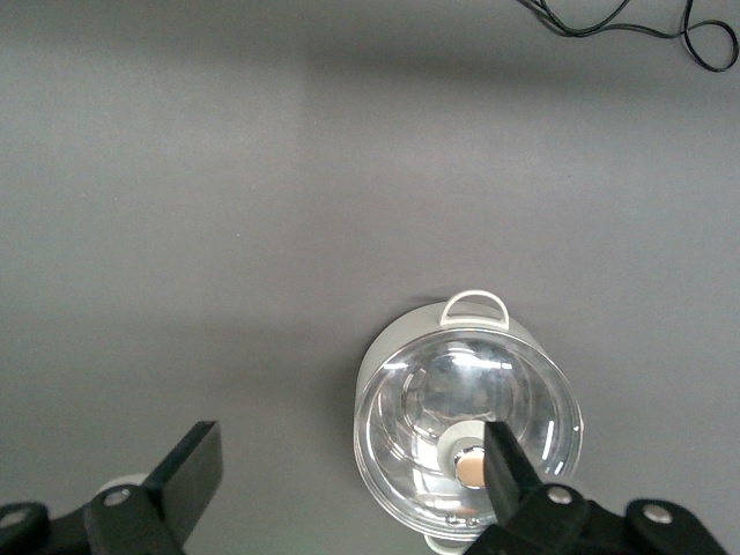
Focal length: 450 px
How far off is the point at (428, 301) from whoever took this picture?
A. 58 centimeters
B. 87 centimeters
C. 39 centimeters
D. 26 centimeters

A. 58 centimeters

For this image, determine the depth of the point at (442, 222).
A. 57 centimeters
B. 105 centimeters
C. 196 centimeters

A. 57 centimeters

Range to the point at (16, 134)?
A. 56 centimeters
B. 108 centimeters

A. 56 centimeters

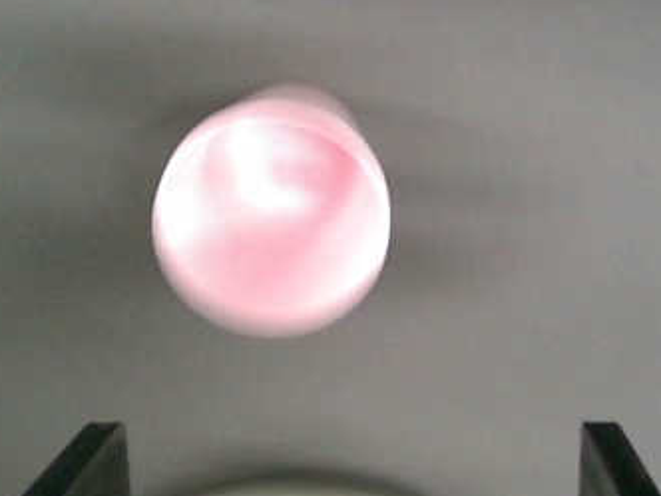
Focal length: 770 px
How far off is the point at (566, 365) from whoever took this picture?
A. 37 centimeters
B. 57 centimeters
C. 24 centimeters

A. 37 centimeters

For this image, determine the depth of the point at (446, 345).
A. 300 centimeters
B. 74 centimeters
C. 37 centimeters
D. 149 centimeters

C. 37 centimeters

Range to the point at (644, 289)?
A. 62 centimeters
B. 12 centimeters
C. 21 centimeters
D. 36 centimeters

D. 36 centimeters

